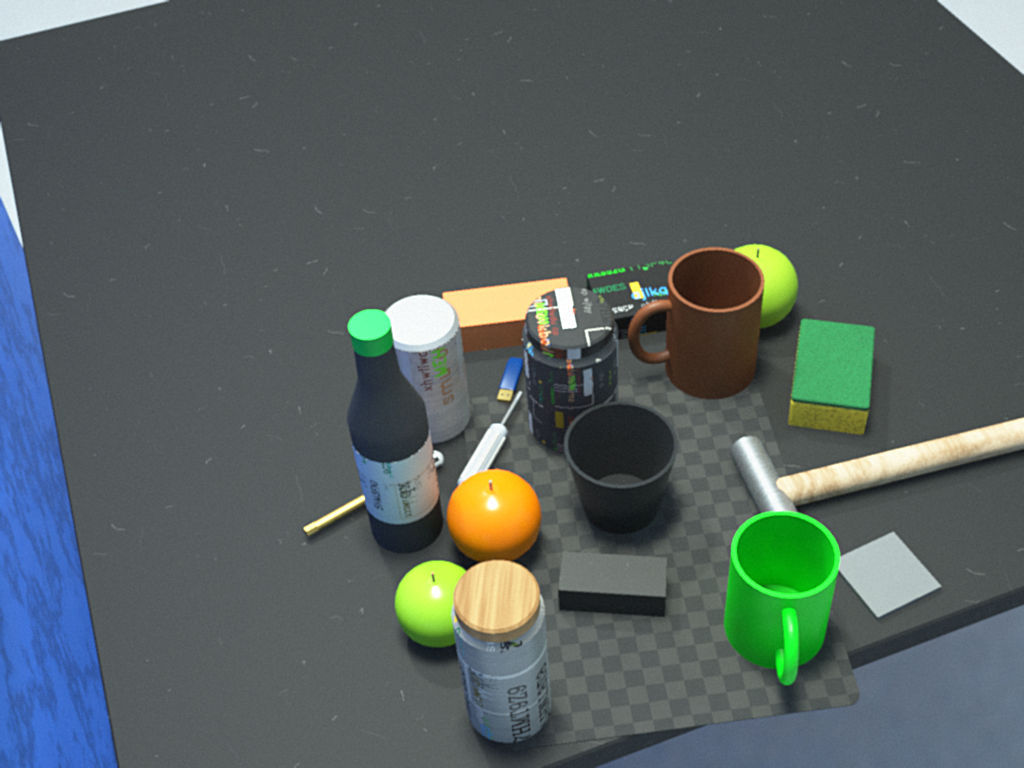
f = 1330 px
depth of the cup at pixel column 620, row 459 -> 1111 mm
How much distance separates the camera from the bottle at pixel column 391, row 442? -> 983 mm
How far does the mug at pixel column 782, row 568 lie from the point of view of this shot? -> 1019 mm
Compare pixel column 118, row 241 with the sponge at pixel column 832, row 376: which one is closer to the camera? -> the sponge at pixel column 832, row 376
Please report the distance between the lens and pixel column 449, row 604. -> 983 mm
